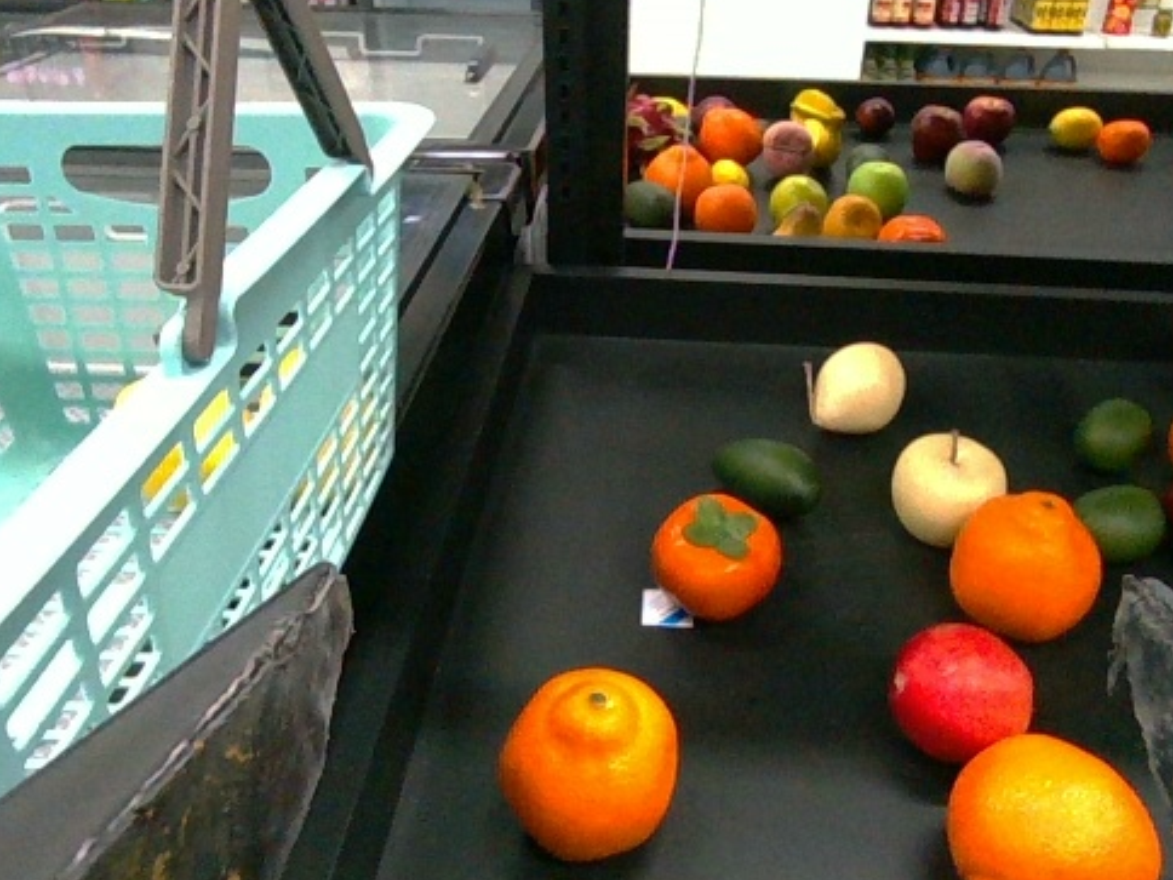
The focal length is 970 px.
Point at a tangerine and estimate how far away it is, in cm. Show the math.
Location: (592, 762)
Edge pixels: (548, 853), (636, 677)
Apparent span = sqrt((636 - 548)^2 + (853 - 677)^2) = 197 px
Real span ≈ 9.4 cm
Depth = focal length * real span / apparent span = 970 * 9.4 / 197 = 46.3 cm
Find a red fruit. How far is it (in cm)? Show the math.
Location: (960, 689)
Edge pixels: (895, 721), (1020, 656)
Apparent span = sqrt((1020 - 895)^2 + (721 - 656)^2) = 141 px
Real span ≈ 7.9 cm
Depth = focal length * real span / apparent span = 970 * 7.9 / 141 = 54.3 cm
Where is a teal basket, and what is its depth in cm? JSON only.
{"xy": [18, 367], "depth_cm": 51.0}
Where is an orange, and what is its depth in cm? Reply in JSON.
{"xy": [1057, 840], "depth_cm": 43.3}
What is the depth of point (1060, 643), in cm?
63.6
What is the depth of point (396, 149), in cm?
39.9
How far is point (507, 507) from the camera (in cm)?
74.5
